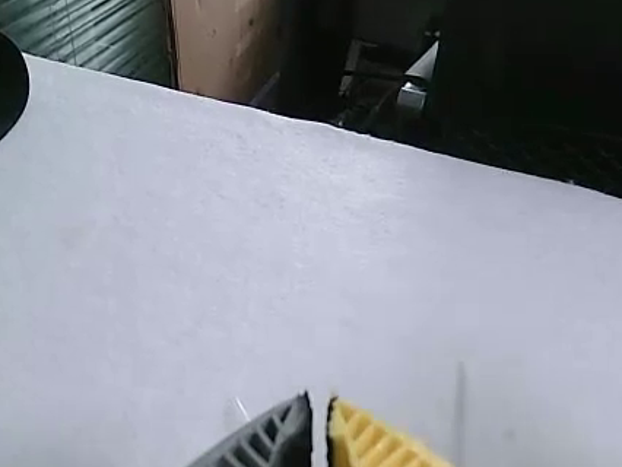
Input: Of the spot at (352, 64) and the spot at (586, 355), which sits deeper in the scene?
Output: The spot at (352, 64) sits farther back.
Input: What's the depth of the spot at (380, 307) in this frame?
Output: Maybe 33.7 centimetres.
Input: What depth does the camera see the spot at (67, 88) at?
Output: Maybe 47.5 centimetres.
